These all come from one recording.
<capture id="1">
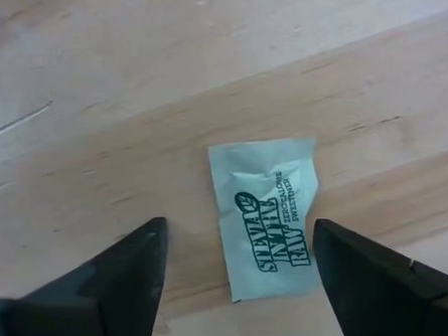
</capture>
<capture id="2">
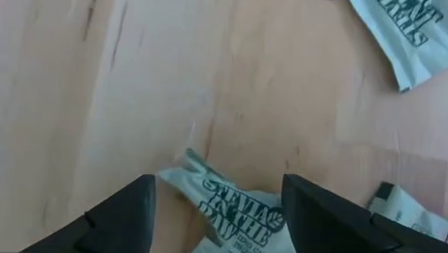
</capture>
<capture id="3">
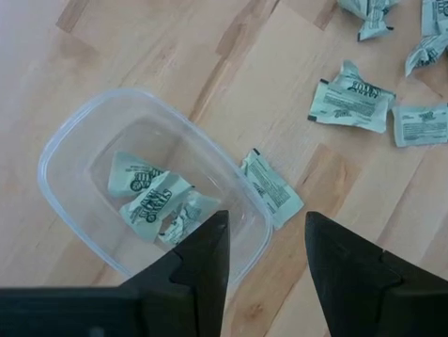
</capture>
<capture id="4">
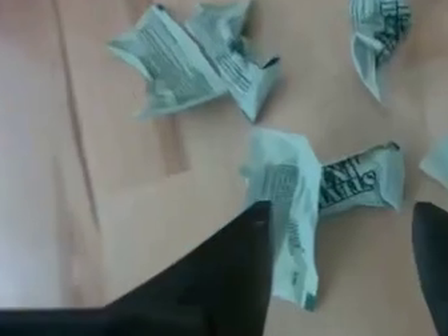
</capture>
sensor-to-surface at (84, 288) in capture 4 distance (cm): 18.4
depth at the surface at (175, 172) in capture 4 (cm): 17.2
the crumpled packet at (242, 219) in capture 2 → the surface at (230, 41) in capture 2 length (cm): 6.3
